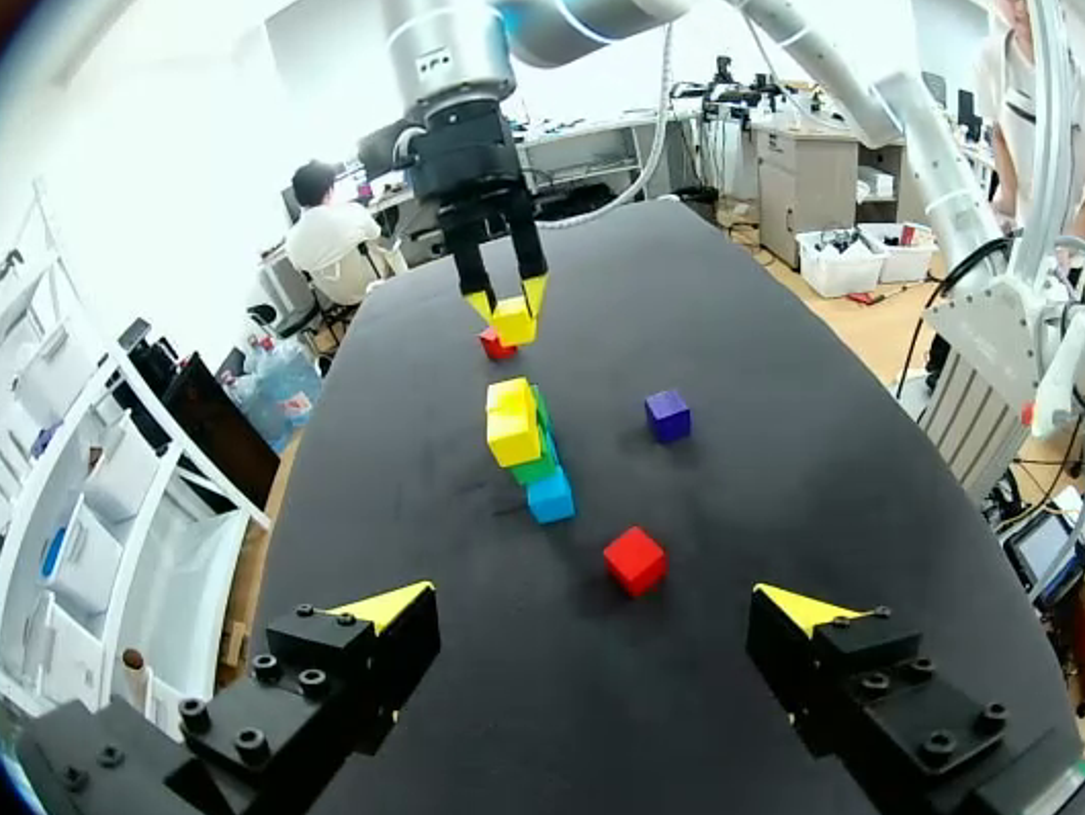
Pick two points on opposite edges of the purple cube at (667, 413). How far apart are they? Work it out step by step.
True size ≈ 4.2 cm
Edge pixels: (661, 392), (676, 439)
Apparent size = sqrt((676 - 661)^2 + (439 - 392)^2) = 49 px
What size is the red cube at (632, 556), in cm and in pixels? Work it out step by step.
True size ≈ 3.9 cm
Edge pixels: (617, 538), (654, 582)
Apparent size = sqrt((654 - 617)^2 + (582 - 538)^2) = 57 px
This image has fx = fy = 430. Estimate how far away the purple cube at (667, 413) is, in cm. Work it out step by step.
Depth = focal length * true size / apparent size = 430 * 4.2 / 49 = 36.9 cm
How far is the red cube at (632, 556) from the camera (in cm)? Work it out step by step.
Depth = focal length * true size / apparent size = 430 * 3.9 / 57 = 29.4 cm
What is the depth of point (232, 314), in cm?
185.9
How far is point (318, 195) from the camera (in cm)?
155.3
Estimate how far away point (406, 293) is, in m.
0.740
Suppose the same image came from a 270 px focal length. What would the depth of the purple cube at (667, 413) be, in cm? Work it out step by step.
Depth = focal length * true size / apparent size = 270 * 4.2 / 49 = 23.1 cm
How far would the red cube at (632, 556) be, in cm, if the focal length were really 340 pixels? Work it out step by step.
Depth = focal length * true size / apparent size = 340 * 3.9 / 57 = 23.3 cm
